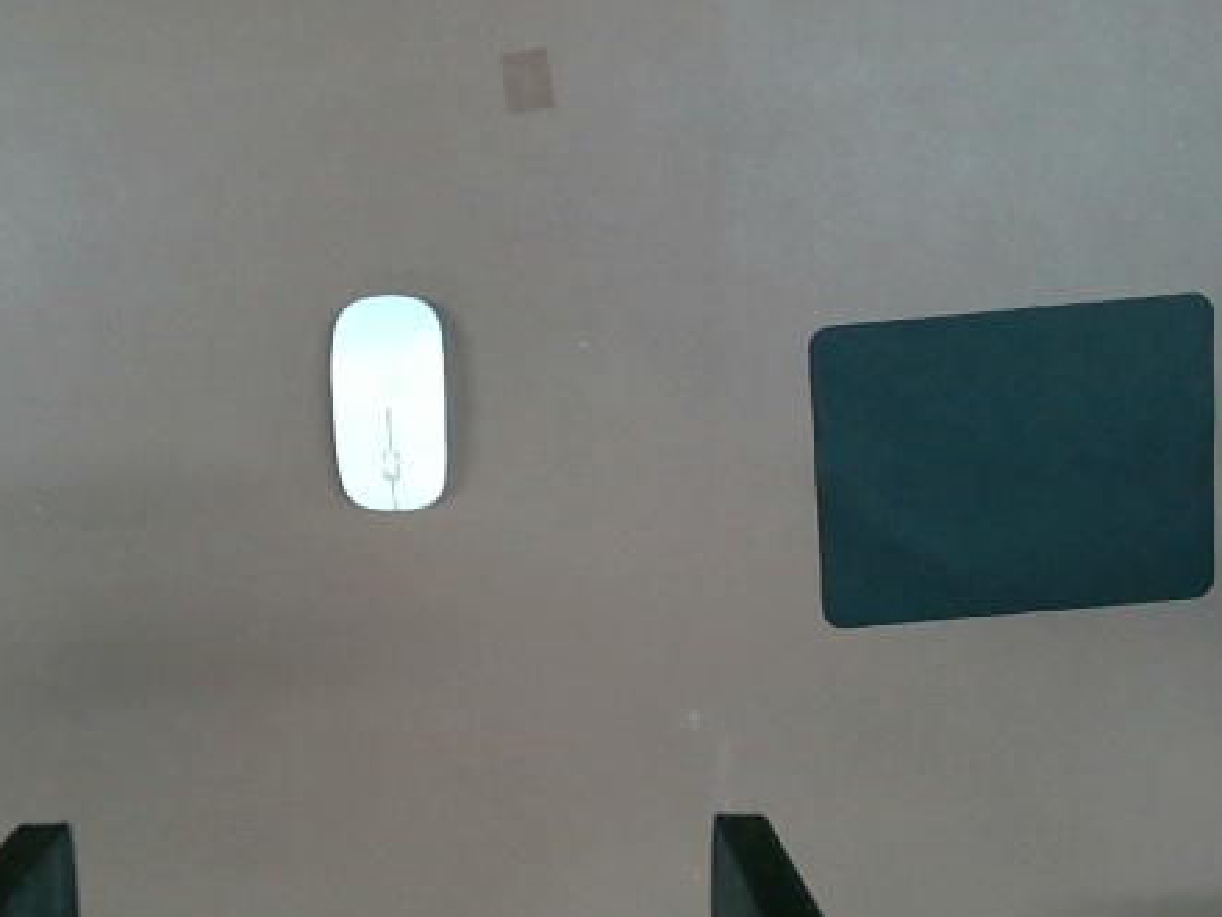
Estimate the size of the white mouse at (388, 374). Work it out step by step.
Real size ≈ 11.3 cm
Edges: (388, 295), (388, 509)
Size in the image = 509 - 295 = 214 px
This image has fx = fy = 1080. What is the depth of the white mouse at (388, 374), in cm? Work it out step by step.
Depth = focal length × real size / size in the image = 1080 × 11.3 / 214 = 57.0 cm
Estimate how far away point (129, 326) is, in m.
0.57
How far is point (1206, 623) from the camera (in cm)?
56.9
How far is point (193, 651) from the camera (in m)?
0.59
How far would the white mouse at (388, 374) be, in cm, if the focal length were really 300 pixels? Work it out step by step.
Depth = focal length × real size / size in the image = 300 × 11.3 / 214 = 15.8 cm
